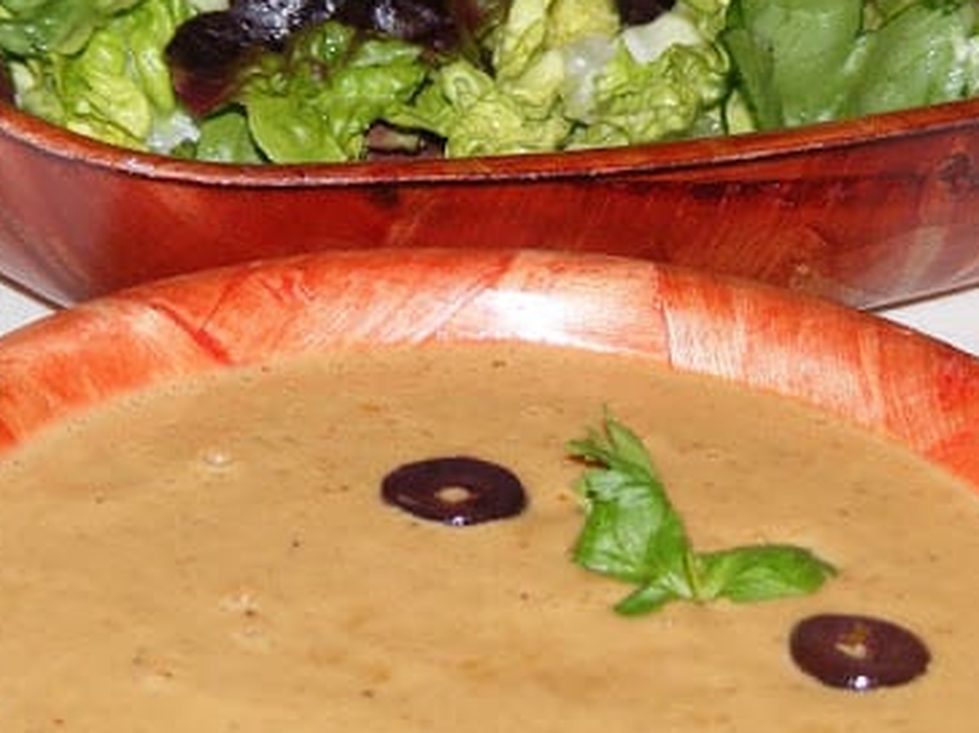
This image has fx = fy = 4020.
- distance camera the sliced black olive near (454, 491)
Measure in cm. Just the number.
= 45.2
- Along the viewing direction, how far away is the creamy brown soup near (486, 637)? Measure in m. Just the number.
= 0.430
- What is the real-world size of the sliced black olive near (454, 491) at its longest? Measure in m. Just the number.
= 0.016
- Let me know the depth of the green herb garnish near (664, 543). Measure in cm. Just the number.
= 43.8
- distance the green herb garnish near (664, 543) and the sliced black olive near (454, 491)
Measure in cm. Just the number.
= 2.7
